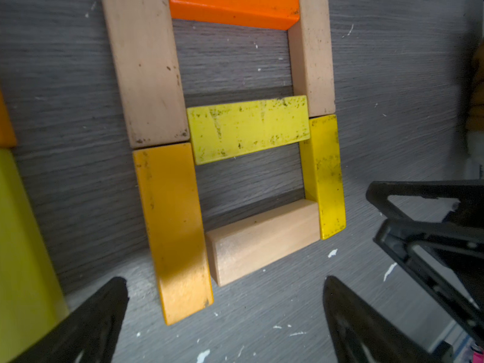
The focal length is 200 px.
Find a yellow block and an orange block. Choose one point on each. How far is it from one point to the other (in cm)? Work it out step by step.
Yellow block: at (164, 165), depth ≈ 10.4 cm
Orange block: at (271, 14), depth ≈ 12.8 cm
Gap in the image plane ≈ 10.9 cm
Depth gap = 12.8 - 10.4 = 2.4 cm
Straight-line distance = sqrt(gap in the image plane^2 + depth gap^2) = sqrt(10.9^2 + 2.4^2) = 11.2 cm
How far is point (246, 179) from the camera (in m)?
0.14
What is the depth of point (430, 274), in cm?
9.9
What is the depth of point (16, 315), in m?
0.08
